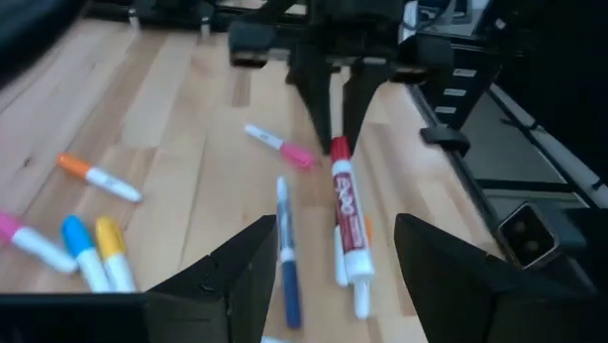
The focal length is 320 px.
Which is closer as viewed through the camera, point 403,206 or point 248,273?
point 248,273

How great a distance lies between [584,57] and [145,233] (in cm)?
251.2

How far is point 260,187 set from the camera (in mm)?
300

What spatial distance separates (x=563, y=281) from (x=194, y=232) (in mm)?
286

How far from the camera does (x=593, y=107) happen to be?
1808mm

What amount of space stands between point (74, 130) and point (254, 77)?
8.64 inches

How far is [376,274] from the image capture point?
0.251 m

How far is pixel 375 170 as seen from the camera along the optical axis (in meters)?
0.339

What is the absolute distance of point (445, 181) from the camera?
0.341 meters

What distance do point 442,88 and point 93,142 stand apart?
22.92 inches

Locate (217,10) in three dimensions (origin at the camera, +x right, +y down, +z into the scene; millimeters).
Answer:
(-143, -266, 533)

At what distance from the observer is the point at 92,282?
209 mm

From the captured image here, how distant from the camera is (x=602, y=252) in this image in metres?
0.256

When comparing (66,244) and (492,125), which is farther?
(492,125)

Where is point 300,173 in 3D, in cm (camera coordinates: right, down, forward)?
(-0.3, 0.3, 32.0)

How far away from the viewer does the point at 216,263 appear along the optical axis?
70 millimetres

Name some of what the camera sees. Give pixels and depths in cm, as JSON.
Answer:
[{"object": "held marker", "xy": [350, 231], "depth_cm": 21.2}]

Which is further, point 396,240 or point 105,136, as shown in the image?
point 105,136
